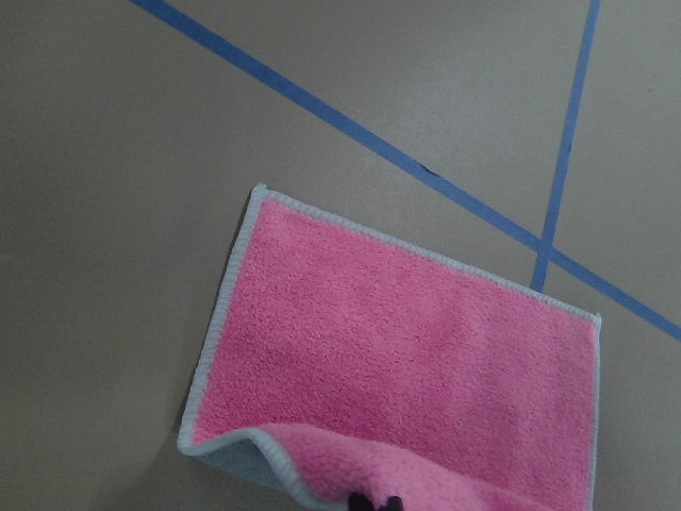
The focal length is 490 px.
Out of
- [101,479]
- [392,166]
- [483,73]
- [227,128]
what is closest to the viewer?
[101,479]

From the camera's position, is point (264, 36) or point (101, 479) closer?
point (101, 479)

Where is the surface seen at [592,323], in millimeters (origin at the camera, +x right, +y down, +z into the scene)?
(163, 43, 321)

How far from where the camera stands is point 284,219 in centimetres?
24.7

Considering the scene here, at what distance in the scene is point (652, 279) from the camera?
0.36 metres

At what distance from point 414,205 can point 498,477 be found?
0.513 feet

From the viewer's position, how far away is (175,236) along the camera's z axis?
22.8 cm

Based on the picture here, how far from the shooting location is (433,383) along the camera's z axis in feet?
0.86

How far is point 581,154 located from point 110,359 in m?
0.33

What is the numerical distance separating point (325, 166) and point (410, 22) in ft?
0.39

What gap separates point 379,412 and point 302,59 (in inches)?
7.59

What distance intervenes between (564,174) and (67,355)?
31.5 centimetres

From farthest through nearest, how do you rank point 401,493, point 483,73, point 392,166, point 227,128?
1. point 483,73
2. point 392,166
3. point 227,128
4. point 401,493

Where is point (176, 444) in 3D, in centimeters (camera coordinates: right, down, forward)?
(-7.1, 8.0, 21.2)

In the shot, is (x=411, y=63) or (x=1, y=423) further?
(x=411, y=63)

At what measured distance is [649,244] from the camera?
0.36 metres

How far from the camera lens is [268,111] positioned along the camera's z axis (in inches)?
10.14

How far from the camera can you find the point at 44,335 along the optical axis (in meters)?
0.20

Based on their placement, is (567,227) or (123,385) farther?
(567,227)

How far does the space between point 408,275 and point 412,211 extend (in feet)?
0.12

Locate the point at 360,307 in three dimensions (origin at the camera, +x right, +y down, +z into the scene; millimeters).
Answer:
(10, 26, 256)

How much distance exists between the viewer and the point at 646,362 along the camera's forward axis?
33.8cm

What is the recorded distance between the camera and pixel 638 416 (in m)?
0.33
